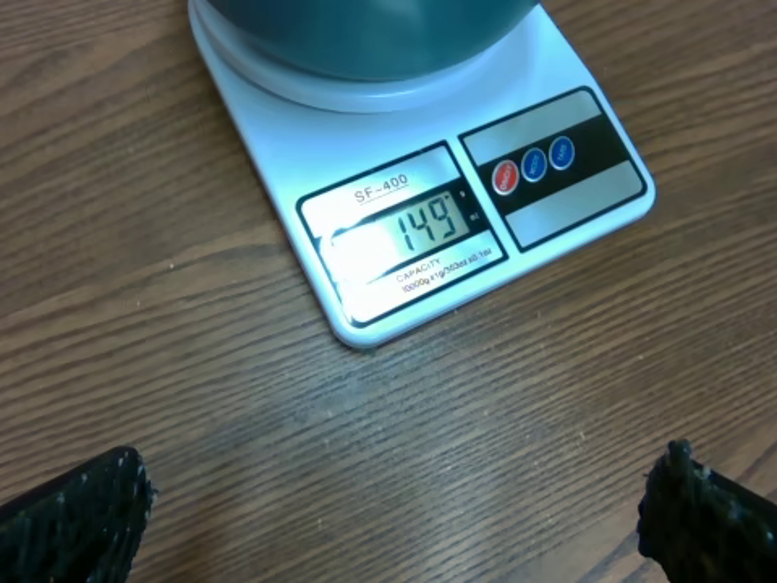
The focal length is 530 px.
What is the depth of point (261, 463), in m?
0.19
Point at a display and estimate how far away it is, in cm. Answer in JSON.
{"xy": [402, 234], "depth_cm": 20.6}
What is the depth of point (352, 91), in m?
0.21
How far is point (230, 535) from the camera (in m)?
0.18
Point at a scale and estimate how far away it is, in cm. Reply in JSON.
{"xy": [449, 175], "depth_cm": 21.4}
